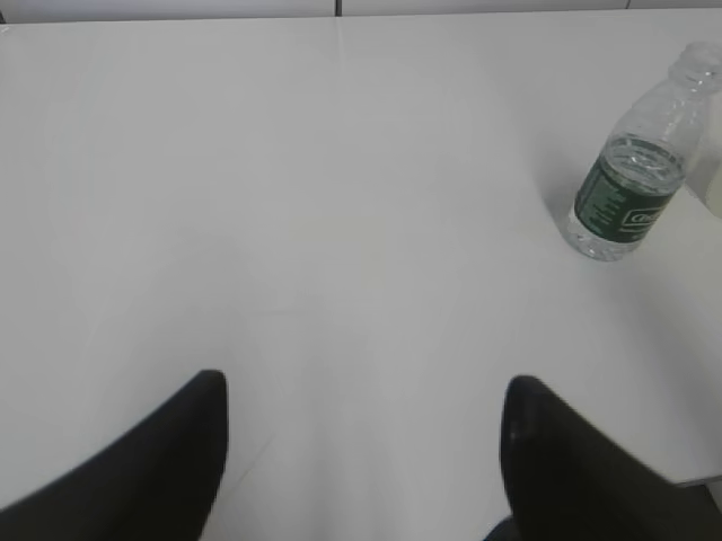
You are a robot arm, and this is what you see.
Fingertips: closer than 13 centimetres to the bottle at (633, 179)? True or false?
false
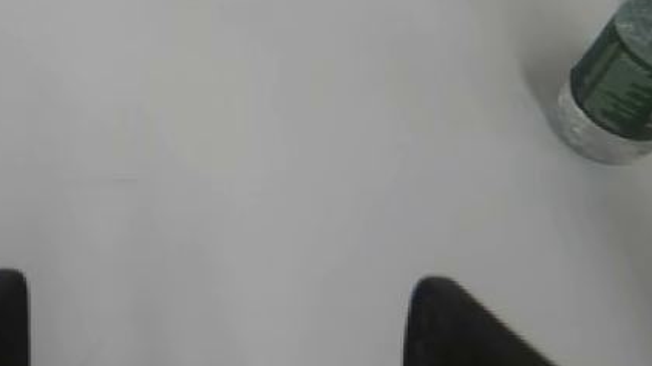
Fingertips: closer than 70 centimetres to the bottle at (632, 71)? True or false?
true
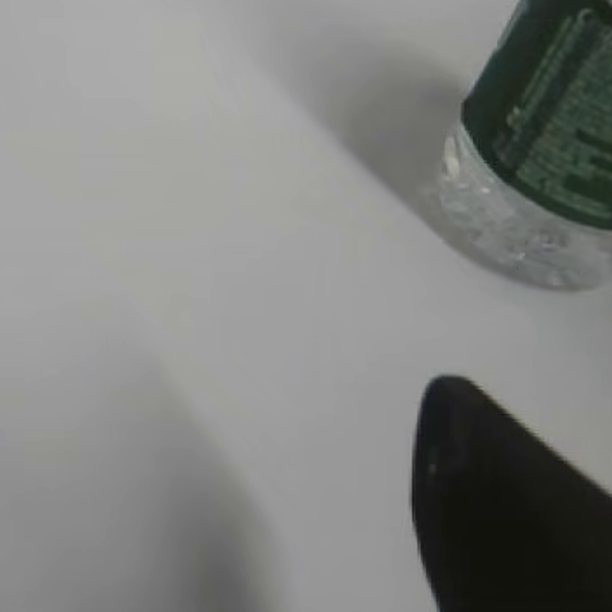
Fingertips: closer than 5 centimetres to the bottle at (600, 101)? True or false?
false
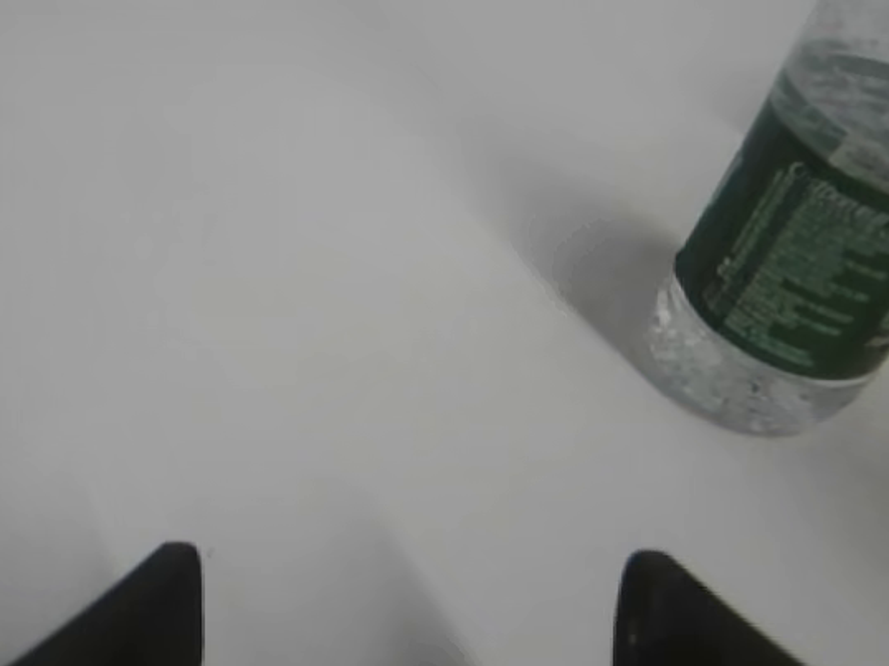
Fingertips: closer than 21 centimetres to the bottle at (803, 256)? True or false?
true
